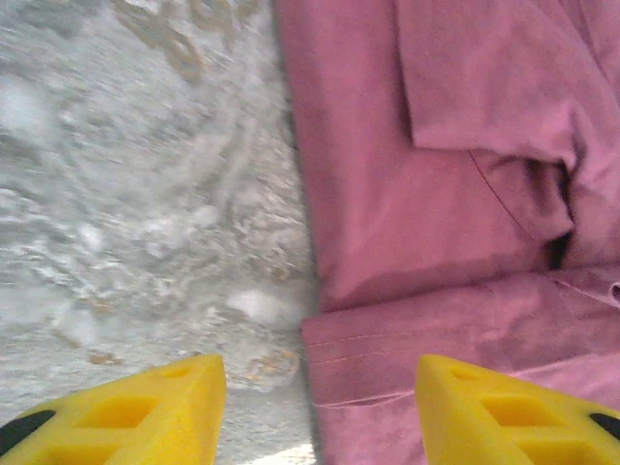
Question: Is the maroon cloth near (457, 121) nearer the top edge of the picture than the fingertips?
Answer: Yes.

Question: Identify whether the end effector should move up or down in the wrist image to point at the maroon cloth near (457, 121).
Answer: Up, in the image.

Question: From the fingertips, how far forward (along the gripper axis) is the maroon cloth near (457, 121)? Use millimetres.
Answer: Around 83 mm forward.

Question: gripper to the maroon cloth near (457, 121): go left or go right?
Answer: right

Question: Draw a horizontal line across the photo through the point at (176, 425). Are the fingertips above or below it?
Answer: In the photo, the fingertips are above the point at (176, 425).

